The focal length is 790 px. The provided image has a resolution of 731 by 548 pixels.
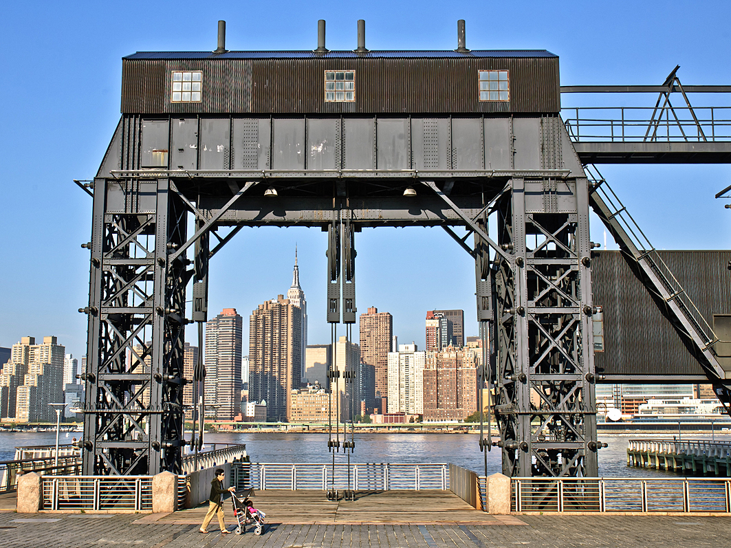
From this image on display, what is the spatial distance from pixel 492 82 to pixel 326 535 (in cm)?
1689

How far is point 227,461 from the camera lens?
41.9 m

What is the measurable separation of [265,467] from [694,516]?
18542mm

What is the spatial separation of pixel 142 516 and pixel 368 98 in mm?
15895

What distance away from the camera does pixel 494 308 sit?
29879 millimetres

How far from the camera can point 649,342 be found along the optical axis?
3141cm

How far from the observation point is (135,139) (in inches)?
1099

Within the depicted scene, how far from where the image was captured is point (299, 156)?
91.8 feet

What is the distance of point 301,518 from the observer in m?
23.1

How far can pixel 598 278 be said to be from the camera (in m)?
31.6

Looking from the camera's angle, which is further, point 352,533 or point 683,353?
point 683,353

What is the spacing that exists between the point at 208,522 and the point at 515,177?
15.4 metres

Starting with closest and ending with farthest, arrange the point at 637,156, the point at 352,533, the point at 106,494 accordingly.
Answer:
the point at 352,533
the point at 106,494
the point at 637,156

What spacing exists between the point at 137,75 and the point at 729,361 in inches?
977

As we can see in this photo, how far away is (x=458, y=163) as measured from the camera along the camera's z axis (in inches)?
1105

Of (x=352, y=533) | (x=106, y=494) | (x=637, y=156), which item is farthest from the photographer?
(x=637, y=156)

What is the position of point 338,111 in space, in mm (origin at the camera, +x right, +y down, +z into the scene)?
(-962, -5835, 28111)

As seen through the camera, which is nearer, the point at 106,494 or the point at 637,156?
the point at 106,494

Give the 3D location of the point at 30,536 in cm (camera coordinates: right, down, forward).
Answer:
(-827, 649, 1925)

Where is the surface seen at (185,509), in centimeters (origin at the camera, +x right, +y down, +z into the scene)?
(-575, 750, 2497)

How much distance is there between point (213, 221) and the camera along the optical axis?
27.4 m

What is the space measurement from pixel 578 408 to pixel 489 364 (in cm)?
427

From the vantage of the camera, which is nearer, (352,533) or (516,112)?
(352,533)
